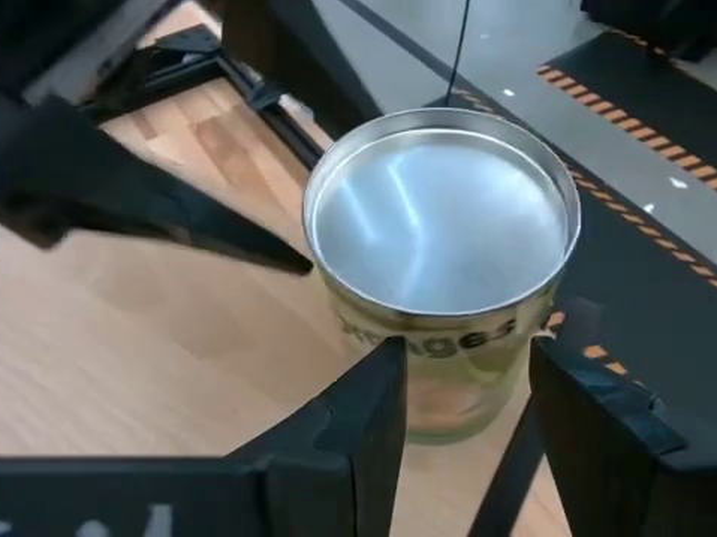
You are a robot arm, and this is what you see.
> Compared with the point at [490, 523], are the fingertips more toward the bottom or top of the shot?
The fingertips are closer to the top edge than the point at [490, 523].
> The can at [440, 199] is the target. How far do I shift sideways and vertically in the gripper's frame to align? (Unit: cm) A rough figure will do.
Move the gripper 1 centimeter left and 3 centimeters up.
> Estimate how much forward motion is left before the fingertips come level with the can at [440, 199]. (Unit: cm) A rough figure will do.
About 3 centimeters along the axis.
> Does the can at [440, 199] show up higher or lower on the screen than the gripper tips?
The can at [440, 199] is higher in the frame.
